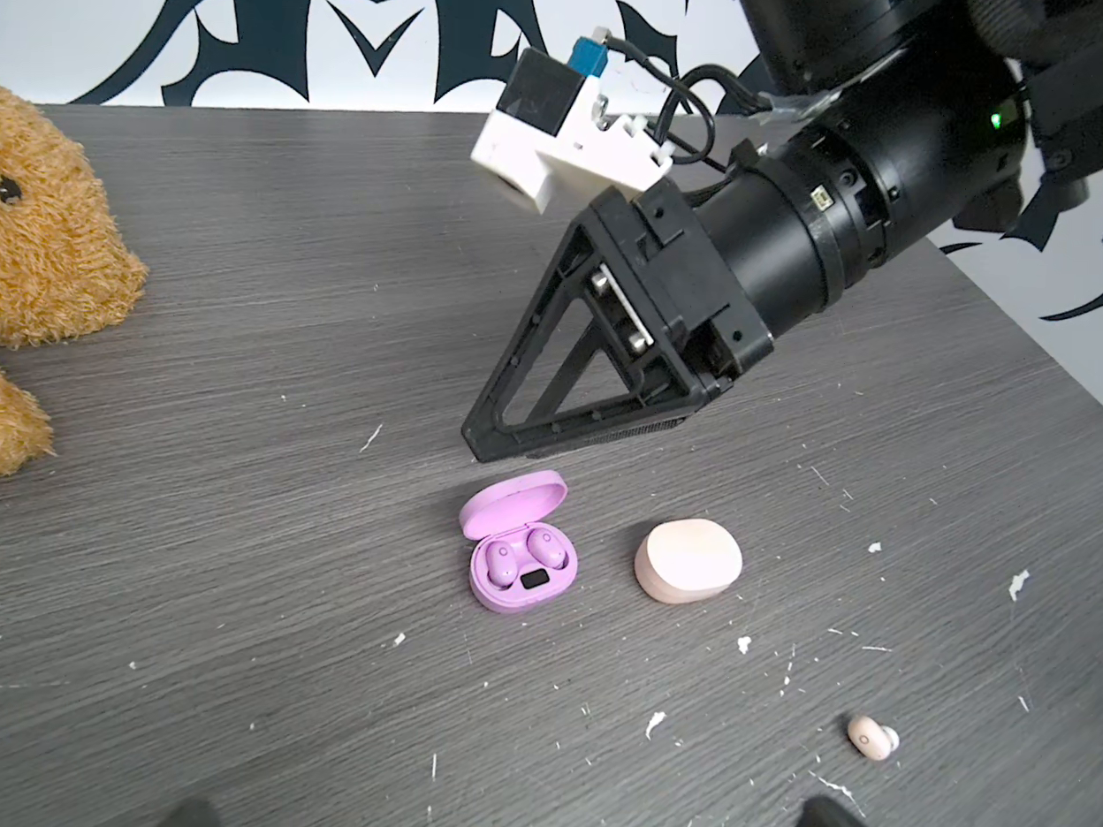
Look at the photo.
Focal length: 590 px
In photo terms, if a rope tied to the tiny peach earbud seen at (871, 737) is pulled rightwards, does the tiny peach earbud seen at (871, 737) move away from the centre or toward the centre? Away from the centre.
Was the camera aimed too far right to have the tiny peach earbud seen at (871, 737) centred? No.
